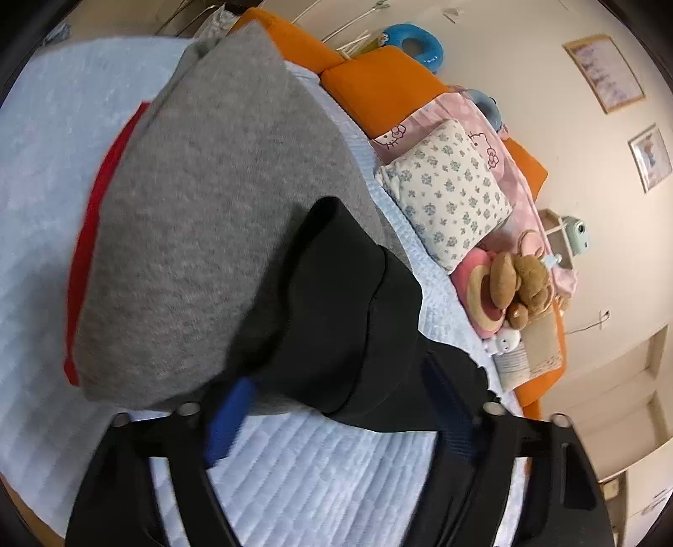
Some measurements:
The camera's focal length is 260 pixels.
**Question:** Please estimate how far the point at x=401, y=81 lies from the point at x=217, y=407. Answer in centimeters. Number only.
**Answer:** 103.4

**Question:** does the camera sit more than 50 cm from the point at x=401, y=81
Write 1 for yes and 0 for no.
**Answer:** 1

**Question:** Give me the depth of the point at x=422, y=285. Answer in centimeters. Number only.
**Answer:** 59.1

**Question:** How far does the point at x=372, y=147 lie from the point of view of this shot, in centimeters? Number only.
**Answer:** 80.0

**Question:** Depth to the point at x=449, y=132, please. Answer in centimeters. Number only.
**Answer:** 66.2

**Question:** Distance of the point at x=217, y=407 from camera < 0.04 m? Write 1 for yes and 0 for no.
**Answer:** 0

